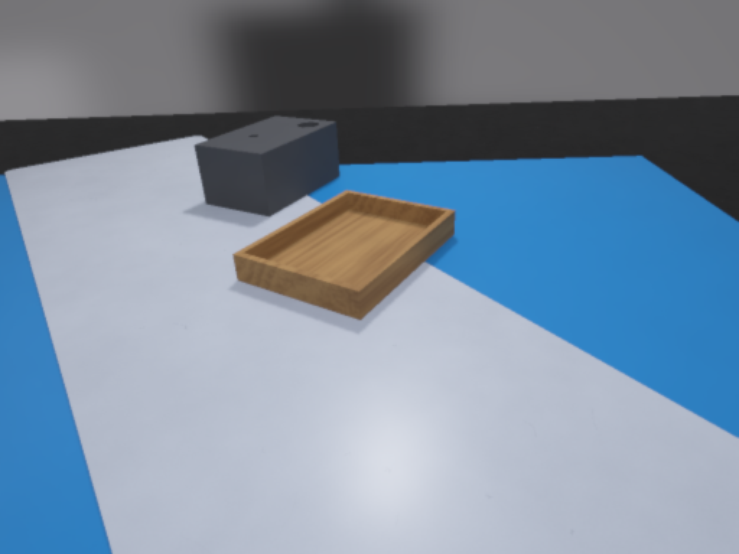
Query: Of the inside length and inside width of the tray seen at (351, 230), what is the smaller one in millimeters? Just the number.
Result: 87
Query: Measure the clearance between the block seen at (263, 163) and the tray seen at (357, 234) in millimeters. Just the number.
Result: 52
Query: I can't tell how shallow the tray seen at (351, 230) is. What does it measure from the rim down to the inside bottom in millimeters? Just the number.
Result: 15
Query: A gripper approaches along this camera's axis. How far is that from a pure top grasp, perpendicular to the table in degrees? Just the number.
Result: 60
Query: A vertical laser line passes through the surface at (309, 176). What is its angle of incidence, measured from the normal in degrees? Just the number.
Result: 90
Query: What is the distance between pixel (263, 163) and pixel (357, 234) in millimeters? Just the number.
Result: 98
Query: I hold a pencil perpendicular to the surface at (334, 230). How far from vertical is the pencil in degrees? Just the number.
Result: 1
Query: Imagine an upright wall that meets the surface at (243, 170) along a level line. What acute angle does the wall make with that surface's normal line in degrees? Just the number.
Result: 90
